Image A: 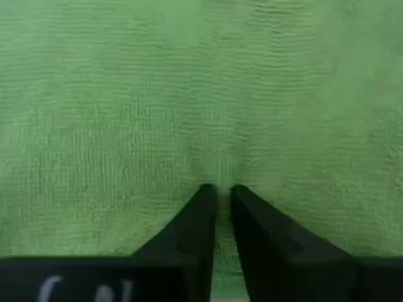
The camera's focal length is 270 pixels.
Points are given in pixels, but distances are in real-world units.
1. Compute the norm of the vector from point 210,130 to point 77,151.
5.0cm
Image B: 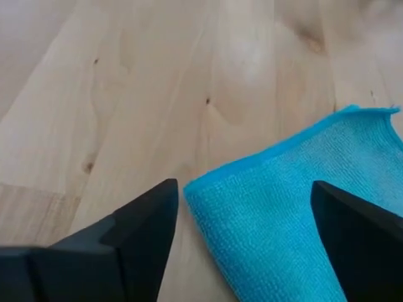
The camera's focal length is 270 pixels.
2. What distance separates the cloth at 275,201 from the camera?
13.7cm
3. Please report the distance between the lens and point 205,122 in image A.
10.2cm
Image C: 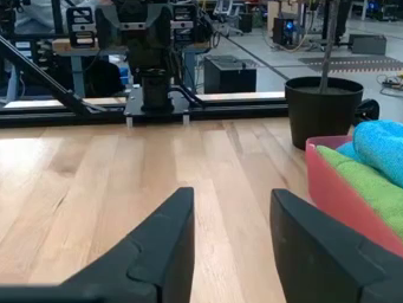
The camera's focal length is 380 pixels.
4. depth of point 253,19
498.5cm
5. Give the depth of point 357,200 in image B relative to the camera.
8.2cm
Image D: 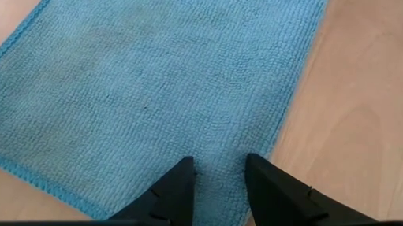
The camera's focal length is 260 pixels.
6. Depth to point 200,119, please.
11.3cm
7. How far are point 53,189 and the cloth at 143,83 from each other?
6.1cm
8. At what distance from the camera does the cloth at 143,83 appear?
12.0cm
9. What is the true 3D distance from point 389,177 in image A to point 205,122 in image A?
7.3cm
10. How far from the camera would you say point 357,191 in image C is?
37.5cm
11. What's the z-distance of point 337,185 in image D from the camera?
9.6cm
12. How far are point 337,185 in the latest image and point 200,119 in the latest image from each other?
6.0cm
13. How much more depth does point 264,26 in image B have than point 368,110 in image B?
4.2cm
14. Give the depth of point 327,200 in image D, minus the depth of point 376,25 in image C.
-473.1cm
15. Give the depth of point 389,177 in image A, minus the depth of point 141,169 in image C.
-45.2cm
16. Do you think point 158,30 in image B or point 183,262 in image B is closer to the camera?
point 183,262 in image B
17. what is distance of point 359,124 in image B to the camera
17.2cm
